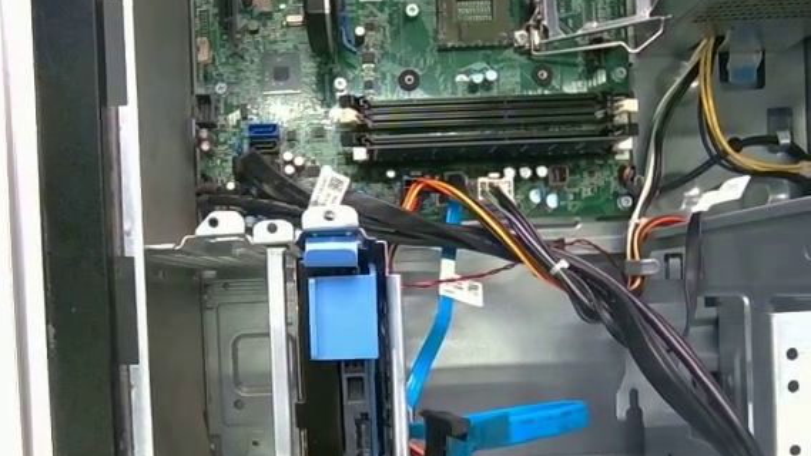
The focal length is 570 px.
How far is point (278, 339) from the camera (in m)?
0.179
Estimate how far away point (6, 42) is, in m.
0.332
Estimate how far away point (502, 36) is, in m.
0.314
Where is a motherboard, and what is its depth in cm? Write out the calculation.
Pixel: (388, 66)
Edge pixels: (195, 84), (630, 84)
Span in pixels = 630 − 195 = 435 px
Physical span ≈ 24.3 cm
Distance from the camera = focal length × physical span / span in pixels = 570 × 24.3 / 435 = 31.8 cm
